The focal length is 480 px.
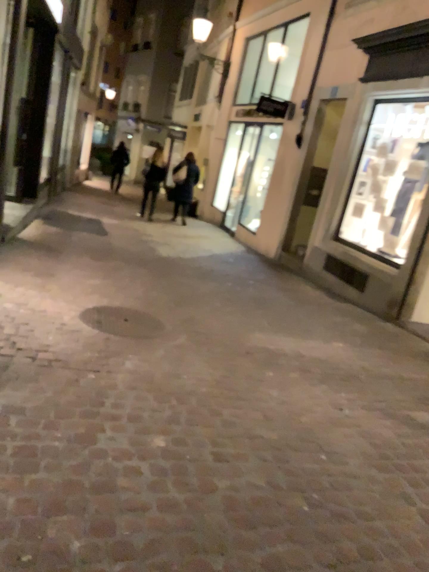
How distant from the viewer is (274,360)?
356 centimetres

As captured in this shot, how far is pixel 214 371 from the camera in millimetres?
3111

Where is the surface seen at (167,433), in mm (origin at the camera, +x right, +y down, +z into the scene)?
(-217, 723, 2252)

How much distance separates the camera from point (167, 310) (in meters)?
4.16

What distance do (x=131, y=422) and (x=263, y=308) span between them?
111 inches

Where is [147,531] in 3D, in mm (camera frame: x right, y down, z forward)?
(-227, 864, 1642)

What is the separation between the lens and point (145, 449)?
6.88 ft

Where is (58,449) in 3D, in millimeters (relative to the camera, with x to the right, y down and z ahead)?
(-639, 695, 1966)

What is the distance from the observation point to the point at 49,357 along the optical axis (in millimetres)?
2762

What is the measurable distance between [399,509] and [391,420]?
2.96 ft

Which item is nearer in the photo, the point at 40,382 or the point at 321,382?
the point at 40,382

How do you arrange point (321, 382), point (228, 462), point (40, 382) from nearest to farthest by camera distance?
point (228, 462), point (40, 382), point (321, 382)

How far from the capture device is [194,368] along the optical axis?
10.1ft

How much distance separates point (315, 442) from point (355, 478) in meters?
0.29

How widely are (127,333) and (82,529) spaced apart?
190cm

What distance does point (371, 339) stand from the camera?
178 inches

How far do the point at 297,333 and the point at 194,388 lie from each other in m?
1.77

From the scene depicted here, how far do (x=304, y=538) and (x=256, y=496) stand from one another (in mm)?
247

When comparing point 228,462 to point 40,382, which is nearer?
point 228,462

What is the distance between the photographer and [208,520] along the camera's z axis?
175cm

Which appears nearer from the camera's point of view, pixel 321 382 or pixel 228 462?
pixel 228 462

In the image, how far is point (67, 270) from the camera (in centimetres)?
463

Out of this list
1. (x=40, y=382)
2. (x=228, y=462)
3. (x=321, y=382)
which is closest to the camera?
(x=228, y=462)
